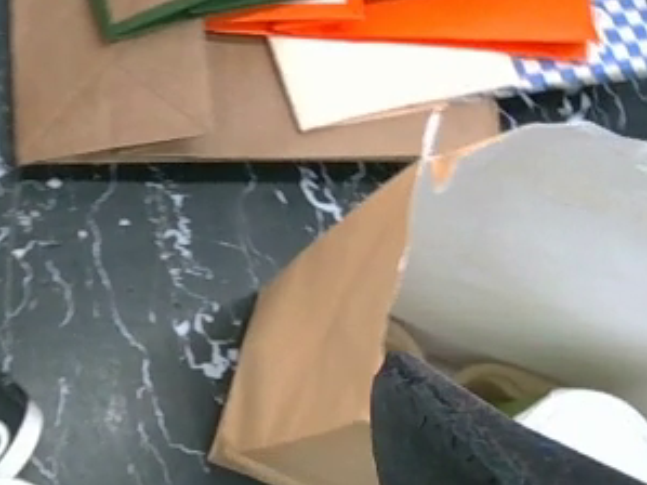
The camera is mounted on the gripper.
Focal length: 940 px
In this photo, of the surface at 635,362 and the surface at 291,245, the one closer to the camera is the surface at 635,362.
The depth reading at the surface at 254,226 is 59 centimetres.
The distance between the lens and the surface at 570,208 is 40 centimetres.
